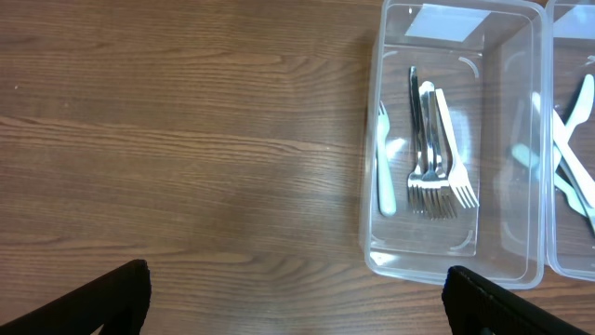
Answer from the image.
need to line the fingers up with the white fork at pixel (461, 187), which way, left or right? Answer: Right.
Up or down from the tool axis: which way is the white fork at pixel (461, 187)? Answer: Down.
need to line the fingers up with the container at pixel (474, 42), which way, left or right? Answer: Right.
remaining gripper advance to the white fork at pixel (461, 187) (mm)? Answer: Approximately 284 millimeters.
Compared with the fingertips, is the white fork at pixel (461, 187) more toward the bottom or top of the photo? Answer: Top.
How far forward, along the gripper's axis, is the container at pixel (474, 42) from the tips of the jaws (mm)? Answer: Approximately 375 millimeters.
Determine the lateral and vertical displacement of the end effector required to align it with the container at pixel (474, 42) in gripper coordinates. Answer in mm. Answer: Right 241 millimeters and up 47 millimeters.
